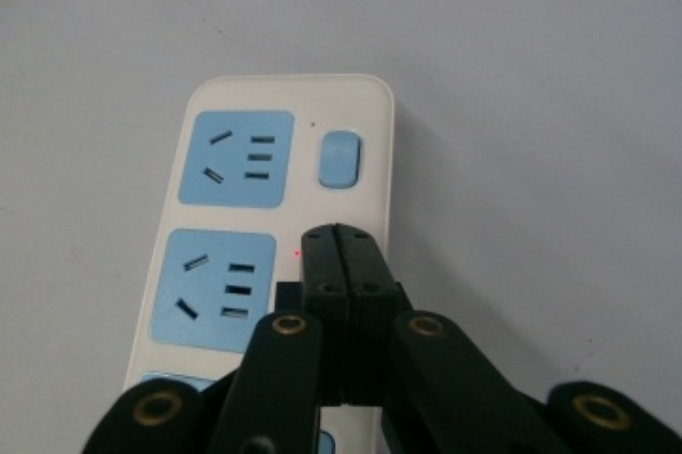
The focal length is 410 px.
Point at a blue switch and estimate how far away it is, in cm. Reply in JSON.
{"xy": [340, 140], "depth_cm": 12.4}
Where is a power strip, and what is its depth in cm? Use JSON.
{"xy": [281, 171], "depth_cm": 12.5}
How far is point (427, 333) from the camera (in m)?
0.067
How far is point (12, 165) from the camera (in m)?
0.188
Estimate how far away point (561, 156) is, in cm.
13.9
